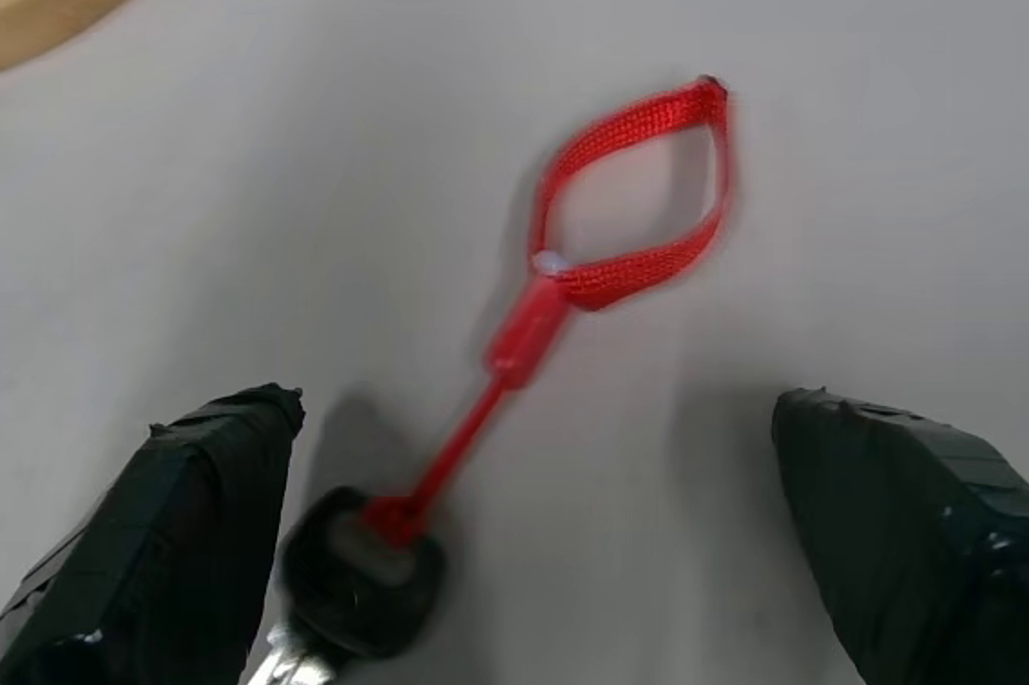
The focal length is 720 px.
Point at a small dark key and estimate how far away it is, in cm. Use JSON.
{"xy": [363, 591], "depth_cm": 9.8}
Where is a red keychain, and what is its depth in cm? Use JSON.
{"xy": [560, 289], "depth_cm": 11.2}
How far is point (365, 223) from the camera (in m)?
0.131
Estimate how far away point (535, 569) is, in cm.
10.1
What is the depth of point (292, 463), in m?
0.112
